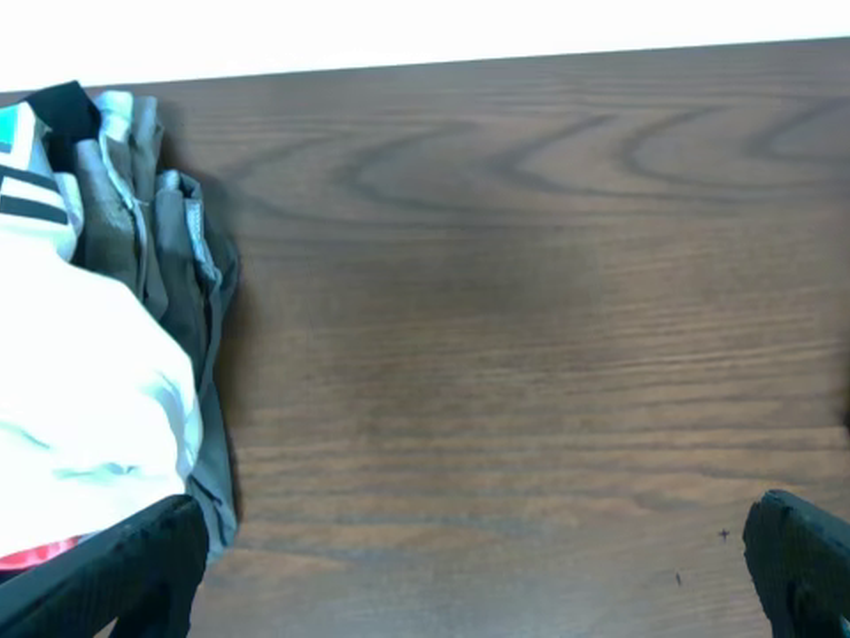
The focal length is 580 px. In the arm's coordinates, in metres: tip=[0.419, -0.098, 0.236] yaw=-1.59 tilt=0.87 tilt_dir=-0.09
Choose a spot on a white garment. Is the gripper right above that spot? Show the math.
White garment: pixel (55, 426)
Where the gripper would land: (437, 555)
Gap right in the picture: about -0.155 m
Gap up in the picture: about 0.042 m
Picture right, in the arm's axes = (cos(yaw), sin(yaw)) = (cos(-1.59), sin(-1.59)) = (-0.019, -1.000)
Picture up, in the arm's axes = (-sin(yaw), cos(yaw)) = (1.000, -0.019)
Move = gap right * picture right + gap up * picture up = -0.155 * (-0.019, -1.000) + 0.042 * (1.000, -0.019) = (0.045, 0.154) m
Target = tip + move = (0.419, -0.098) + (0.045, 0.154) = (0.464, 0.056) m
Length of the move = sqrt(0.045^2 + 0.154^2) = 0.160 m
Lined up (within 0.02 m)? 0.160 >= 0.02, so no
